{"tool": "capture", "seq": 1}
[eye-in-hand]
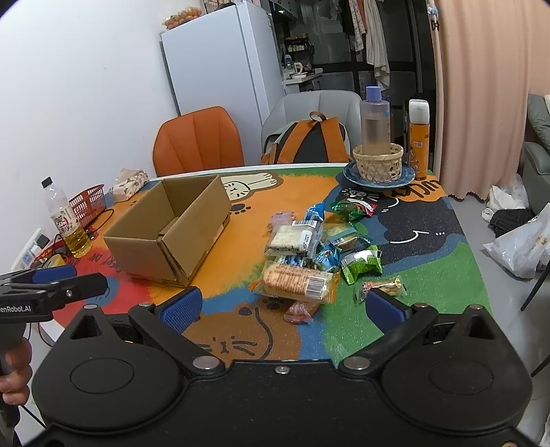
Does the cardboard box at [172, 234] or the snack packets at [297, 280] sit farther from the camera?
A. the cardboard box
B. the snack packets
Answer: A.
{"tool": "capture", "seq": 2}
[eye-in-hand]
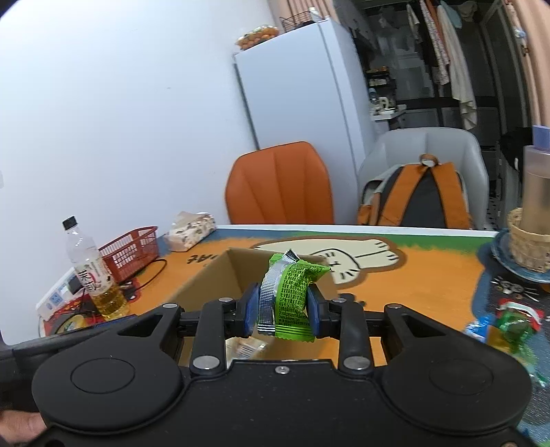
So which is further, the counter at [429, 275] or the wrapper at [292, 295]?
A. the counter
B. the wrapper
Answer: A.
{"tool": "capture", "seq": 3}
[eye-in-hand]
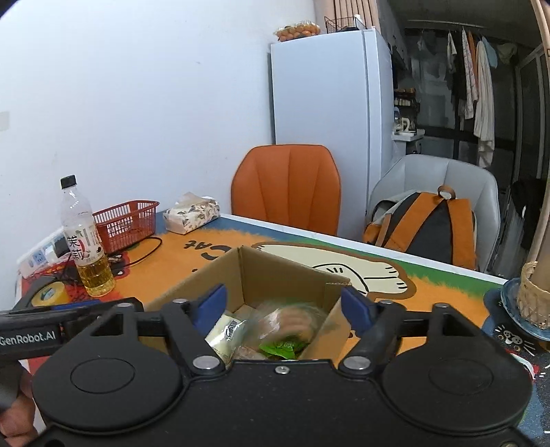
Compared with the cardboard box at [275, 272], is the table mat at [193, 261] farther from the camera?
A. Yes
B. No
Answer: A.
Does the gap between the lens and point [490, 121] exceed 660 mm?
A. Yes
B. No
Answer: A.
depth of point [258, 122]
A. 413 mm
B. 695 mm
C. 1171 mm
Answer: C.
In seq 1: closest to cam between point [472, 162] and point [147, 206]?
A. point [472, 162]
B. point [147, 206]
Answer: B.
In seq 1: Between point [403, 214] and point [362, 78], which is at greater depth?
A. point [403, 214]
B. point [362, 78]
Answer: B.
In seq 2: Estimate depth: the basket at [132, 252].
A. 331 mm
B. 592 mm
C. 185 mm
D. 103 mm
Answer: B.
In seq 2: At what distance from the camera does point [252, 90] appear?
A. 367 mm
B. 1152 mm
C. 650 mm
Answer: B.
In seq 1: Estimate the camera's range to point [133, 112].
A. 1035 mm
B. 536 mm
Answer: A.
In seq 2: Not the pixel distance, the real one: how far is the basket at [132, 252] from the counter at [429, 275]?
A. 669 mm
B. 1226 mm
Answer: A.
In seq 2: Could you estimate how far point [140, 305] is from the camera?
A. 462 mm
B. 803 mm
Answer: A.
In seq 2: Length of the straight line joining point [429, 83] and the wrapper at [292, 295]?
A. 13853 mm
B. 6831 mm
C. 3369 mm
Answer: C.
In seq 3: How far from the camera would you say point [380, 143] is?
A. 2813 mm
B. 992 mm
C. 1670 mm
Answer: B.
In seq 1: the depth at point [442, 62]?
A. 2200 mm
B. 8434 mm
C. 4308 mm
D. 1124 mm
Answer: D.
